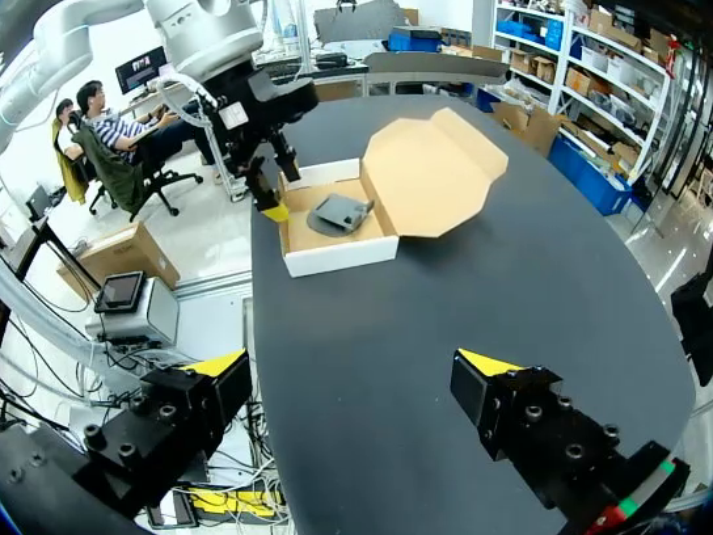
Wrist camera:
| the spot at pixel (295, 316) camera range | 32 cm |
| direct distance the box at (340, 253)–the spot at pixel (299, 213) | 13 cm |
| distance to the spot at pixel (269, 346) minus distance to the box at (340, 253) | -5 cm |
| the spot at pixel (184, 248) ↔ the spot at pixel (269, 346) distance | 148 cm |
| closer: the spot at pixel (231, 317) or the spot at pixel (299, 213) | the spot at pixel (299, 213) |
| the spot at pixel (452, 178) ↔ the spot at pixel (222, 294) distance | 111 cm |
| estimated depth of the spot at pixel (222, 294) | 114 cm |
